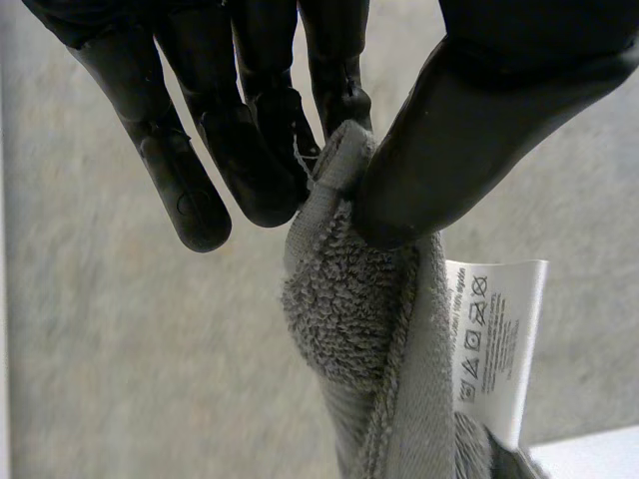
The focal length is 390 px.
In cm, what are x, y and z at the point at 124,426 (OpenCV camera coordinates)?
(-29.8, 27.9, 59.0)

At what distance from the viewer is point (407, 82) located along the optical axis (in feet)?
2.40

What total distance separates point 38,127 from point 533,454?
987 millimetres

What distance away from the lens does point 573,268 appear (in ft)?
2.52

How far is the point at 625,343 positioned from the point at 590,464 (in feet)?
0.89

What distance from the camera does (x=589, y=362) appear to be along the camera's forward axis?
29.85 inches

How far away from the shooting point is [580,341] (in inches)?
29.82

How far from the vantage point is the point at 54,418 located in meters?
0.57

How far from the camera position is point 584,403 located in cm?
75.0

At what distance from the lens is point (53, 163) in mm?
595

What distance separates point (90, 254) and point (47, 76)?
0.29 meters

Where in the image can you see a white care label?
(496, 344)

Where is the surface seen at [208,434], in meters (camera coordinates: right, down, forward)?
(-0.177, 0.302, 0.613)

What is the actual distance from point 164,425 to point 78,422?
122mm

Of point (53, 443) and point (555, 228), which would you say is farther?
point (555, 228)

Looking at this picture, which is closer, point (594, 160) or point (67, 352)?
point (67, 352)

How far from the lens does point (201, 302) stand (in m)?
0.62
